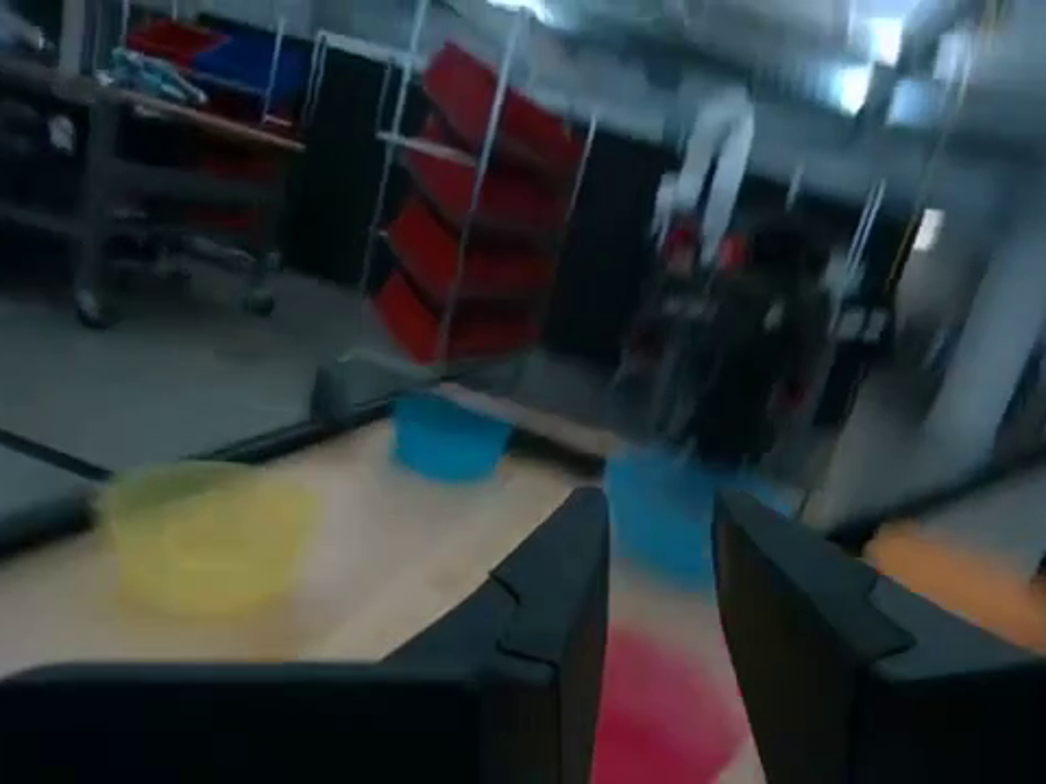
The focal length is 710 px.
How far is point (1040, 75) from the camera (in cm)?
329.4
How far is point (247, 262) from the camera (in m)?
4.053
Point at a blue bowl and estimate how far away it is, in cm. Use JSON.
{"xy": [449, 438], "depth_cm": 69.0}
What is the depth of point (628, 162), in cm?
360.5
